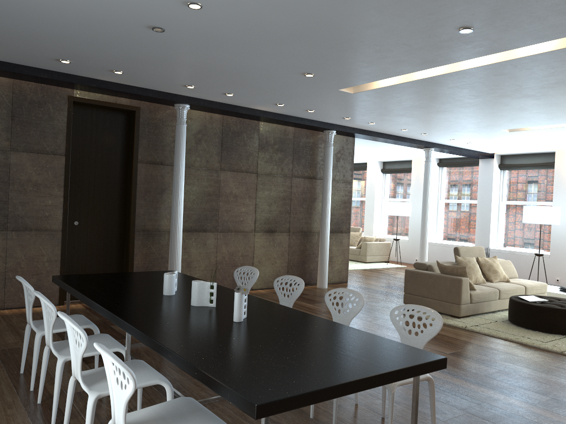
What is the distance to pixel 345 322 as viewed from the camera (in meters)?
3.85

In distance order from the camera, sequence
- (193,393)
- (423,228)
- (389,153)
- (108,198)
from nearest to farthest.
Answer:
1. (193,393)
2. (108,198)
3. (423,228)
4. (389,153)

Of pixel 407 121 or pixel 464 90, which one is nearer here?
pixel 464 90

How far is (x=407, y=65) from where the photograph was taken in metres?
5.08

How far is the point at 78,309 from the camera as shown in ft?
20.9

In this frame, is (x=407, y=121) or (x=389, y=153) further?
(x=389, y=153)

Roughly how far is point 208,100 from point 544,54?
14.7 ft

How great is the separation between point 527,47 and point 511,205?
323 inches

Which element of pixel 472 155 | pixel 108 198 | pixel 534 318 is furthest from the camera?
pixel 472 155

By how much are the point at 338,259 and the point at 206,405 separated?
247 inches

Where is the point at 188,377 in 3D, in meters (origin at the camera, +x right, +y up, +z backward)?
(-0.79, -1.39, -4.10)

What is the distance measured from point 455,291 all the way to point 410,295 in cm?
79

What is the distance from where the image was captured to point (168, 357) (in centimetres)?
246

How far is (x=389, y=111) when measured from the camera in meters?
7.46

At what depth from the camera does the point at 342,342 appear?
8.99 feet

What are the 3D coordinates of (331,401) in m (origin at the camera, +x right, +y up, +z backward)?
(0.37, -1.45, -3.75)

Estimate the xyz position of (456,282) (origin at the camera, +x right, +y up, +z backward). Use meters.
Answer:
(2.44, -0.99, -6.88)

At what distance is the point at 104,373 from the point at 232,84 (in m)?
4.27

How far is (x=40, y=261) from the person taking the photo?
6.39 m

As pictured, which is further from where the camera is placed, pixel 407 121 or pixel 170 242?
pixel 407 121

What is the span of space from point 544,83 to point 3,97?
6426mm

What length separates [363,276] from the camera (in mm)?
10786

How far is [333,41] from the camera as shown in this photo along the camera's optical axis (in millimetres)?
4449
